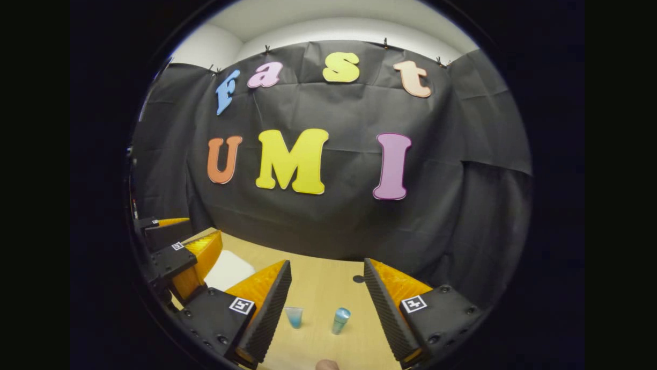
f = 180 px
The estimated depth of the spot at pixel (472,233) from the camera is 64.9 cm.
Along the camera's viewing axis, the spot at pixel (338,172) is 72.5 cm out.
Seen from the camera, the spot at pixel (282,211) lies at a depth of 78.2 cm.
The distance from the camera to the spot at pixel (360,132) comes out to 70.3 cm.
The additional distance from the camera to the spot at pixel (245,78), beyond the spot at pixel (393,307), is 72.9 cm.
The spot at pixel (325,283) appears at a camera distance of 60.5 cm.
